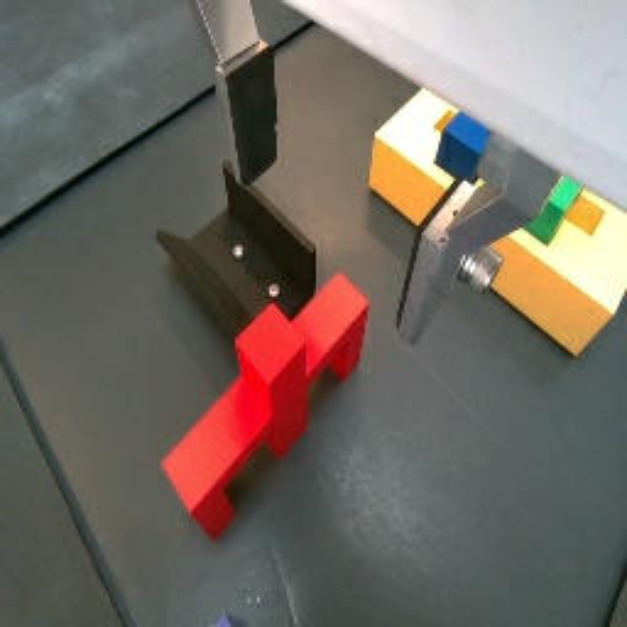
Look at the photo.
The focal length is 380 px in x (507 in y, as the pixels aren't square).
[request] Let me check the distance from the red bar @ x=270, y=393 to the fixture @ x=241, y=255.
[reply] Approx. 17.9cm
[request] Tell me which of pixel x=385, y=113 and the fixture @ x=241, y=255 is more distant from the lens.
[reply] Pixel x=385, y=113
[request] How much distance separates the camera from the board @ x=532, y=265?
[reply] Approx. 31.6cm
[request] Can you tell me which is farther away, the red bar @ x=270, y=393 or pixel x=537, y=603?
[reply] Pixel x=537, y=603
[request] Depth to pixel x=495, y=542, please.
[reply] Approx. 27.0cm
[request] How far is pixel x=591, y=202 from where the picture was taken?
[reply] Approx. 33.1cm
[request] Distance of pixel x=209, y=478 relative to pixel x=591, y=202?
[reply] Approx. 35.6cm
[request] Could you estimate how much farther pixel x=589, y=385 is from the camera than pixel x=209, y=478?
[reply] Approx. 9.6cm
